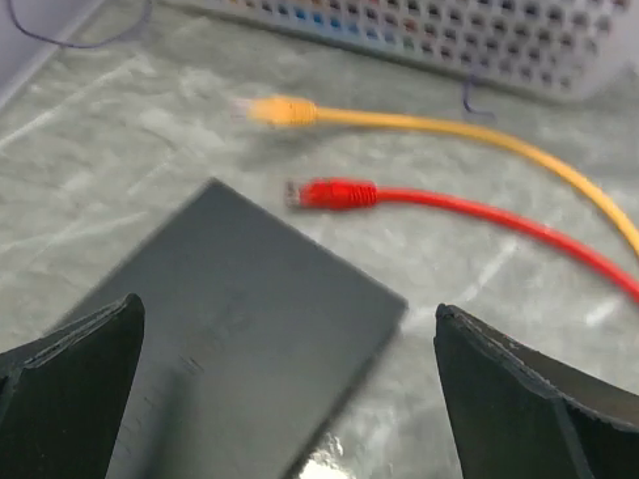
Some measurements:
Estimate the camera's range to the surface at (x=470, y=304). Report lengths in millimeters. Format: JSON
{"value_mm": 221}
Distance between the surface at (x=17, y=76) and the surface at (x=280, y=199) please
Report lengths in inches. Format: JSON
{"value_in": 7.5}
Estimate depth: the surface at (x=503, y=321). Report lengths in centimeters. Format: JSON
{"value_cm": 21.7}
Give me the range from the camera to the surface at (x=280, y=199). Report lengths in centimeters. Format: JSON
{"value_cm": 24.8}
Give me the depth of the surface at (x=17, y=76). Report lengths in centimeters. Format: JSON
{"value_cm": 30.4}
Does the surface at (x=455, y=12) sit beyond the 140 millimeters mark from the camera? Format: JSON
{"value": true}
